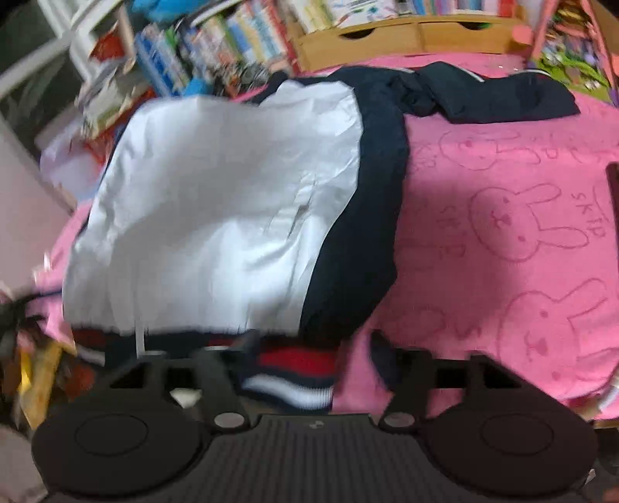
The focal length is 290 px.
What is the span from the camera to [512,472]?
1.30 inches

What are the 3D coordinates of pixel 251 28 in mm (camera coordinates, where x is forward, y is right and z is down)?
(460, -139, -519)

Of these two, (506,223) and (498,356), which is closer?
(498,356)

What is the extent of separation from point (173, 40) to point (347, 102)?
1.596 feet

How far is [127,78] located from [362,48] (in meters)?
0.552

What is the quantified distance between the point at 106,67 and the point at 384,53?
25.07 inches

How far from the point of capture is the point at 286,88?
17.28 inches

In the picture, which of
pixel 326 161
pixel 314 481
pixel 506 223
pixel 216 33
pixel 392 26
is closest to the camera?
pixel 314 481

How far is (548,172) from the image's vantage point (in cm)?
20.5

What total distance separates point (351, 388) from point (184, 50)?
28.76 inches

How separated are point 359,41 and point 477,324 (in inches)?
21.65

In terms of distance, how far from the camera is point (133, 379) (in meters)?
0.071

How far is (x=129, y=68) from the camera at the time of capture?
47.6cm

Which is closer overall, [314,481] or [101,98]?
[314,481]

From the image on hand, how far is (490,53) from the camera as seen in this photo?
1.229ft

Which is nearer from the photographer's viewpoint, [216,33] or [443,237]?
[443,237]

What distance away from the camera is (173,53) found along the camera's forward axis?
0.476 meters

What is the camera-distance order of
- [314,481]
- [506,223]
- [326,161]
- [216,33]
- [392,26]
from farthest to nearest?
[216,33]
[392,26]
[326,161]
[506,223]
[314,481]

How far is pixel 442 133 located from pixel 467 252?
0.545 ft

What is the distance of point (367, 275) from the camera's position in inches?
7.35

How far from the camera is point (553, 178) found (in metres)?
0.199

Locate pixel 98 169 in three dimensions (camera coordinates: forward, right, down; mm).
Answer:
(713, -711, -322)

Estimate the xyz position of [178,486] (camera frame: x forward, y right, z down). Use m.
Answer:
(0.034, -0.023, 0.037)
